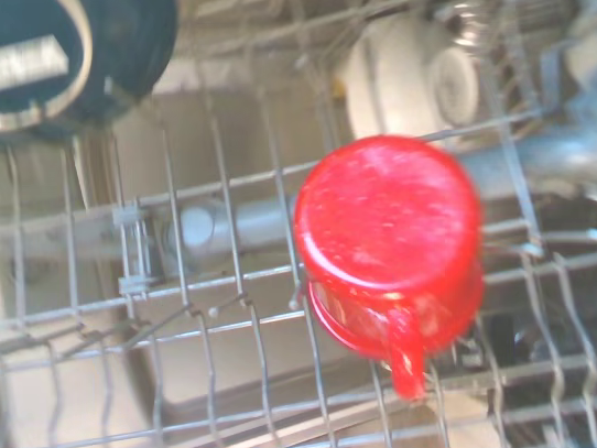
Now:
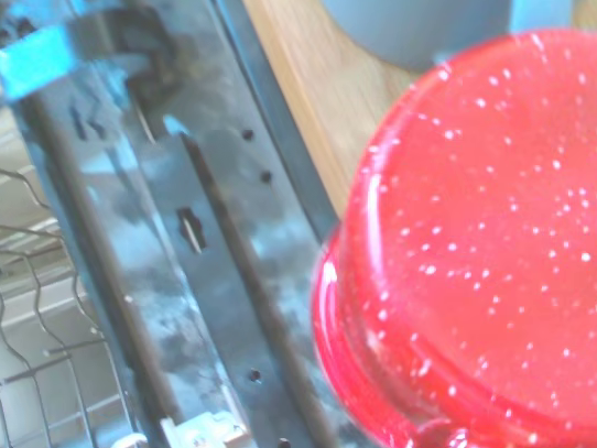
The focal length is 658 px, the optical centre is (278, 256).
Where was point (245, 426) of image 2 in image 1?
out of view
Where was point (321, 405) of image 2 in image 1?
out of view
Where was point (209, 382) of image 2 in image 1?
out of view
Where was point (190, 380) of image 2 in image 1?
out of view
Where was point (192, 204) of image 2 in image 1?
out of view
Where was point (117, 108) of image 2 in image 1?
out of view
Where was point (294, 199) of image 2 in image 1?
out of view
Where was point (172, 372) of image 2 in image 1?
out of view
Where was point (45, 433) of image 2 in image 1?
[278, 176]
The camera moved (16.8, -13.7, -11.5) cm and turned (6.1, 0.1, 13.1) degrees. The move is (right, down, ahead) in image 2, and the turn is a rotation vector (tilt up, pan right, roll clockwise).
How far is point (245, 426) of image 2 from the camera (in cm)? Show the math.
In image 1: out of view, so can't triangulate
Estimated depth ≈ 26.4 cm
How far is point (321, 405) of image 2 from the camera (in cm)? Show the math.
In image 1: out of view, so can't triangulate
Estimated depth ≈ 27.1 cm
